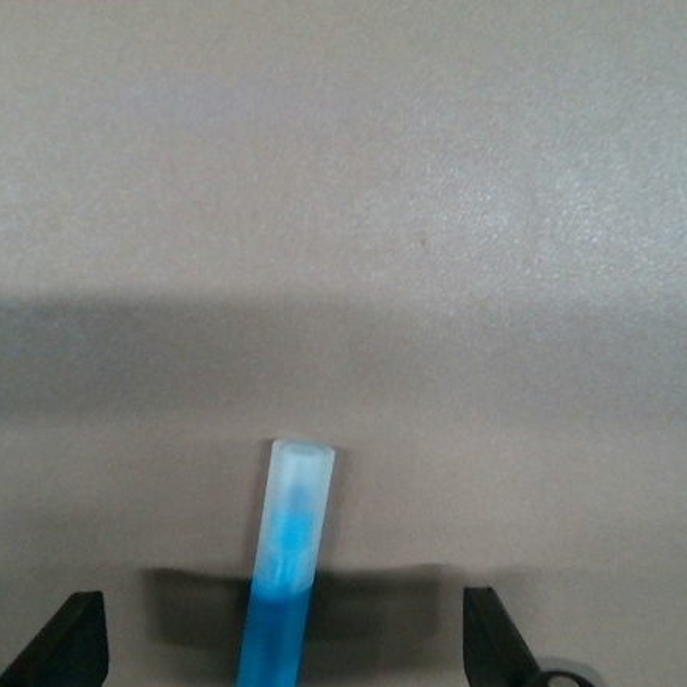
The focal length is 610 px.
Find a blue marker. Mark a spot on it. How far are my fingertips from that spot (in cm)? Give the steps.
Where the fingertips would meet: at (285, 599), depth: about 16.4 cm
Blue marker: at (287, 604), depth: about 14.9 cm
Forward = object depth - fingertip depth = 14.9 - 16.4 = -1.5 cm
Right of the fingertips: about 0.2 cm
Down from the fingertips: about -0.4 cm
Distance = sqrt(forward^2 + right^2 + down^2) = sqrt((-1.5)^2 + 0.2^2 + (-0.4)^2) = 1.6 cm
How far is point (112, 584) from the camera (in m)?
0.159
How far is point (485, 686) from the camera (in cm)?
12.8
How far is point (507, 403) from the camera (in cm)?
15.0
